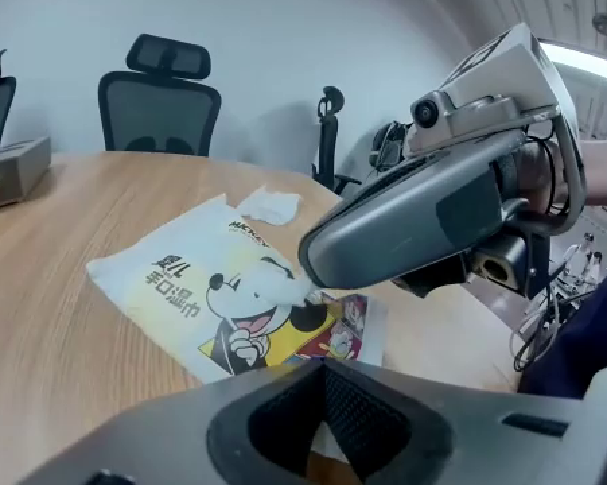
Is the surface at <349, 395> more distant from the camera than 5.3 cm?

yes

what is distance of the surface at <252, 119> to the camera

~128.8 cm

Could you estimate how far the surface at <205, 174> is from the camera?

~43.9 cm

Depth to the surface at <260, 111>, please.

~127.9 cm

